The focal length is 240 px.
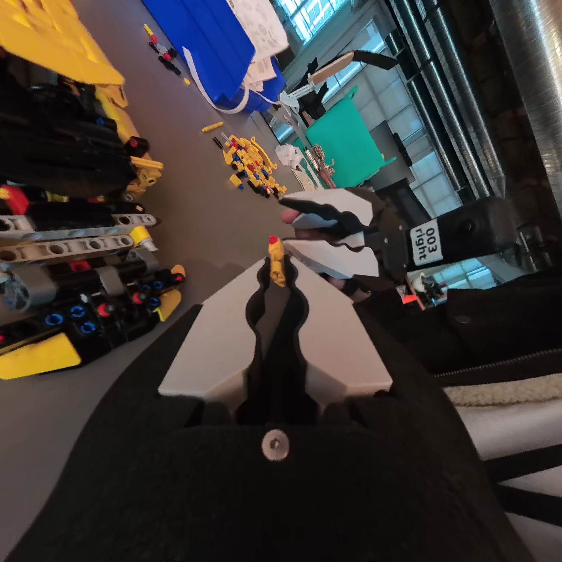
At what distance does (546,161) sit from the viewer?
9.160 ft

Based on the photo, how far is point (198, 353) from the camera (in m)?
0.074

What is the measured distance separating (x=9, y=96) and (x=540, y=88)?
4.094m

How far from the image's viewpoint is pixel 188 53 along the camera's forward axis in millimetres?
361

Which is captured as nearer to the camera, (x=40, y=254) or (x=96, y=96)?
(x=40, y=254)

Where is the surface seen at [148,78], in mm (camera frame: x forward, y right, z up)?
(272, -153, 233)

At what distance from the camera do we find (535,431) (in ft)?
0.623

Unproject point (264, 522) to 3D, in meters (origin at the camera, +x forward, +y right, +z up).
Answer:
(0.040, -0.003, -0.041)

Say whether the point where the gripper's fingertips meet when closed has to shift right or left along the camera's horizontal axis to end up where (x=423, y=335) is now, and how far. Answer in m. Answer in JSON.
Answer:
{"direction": "right", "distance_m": 0.174}

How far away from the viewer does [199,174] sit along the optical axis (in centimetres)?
26.8

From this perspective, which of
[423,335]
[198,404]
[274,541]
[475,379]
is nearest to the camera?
[274,541]

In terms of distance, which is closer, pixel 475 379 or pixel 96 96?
pixel 96 96

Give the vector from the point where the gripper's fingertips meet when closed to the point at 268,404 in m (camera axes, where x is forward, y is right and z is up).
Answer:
(0.019, -0.009, -0.105)

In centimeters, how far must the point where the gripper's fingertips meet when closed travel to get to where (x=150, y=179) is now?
10.5

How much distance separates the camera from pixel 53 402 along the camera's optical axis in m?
0.098

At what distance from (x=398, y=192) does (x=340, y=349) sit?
4.728 ft

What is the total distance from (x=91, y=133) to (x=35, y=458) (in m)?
0.146

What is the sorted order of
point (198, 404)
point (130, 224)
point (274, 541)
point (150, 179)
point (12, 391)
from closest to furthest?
point (274, 541) < point (198, 404) < point (12, 391) < point (130, 224) < point (150, 179)

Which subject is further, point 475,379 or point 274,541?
point 475,379

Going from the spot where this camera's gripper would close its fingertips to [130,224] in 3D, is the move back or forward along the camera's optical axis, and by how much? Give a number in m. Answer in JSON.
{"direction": "back", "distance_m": 0.020}

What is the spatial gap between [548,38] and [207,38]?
12.271ft

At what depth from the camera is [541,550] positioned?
15.0 centimetres

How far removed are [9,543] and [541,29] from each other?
4099mm

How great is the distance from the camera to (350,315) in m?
0.090

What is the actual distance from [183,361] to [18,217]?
0.303 feet

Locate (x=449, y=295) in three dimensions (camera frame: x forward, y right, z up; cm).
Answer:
(31.3, 22.3, -2.0)

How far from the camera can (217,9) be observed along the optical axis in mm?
331
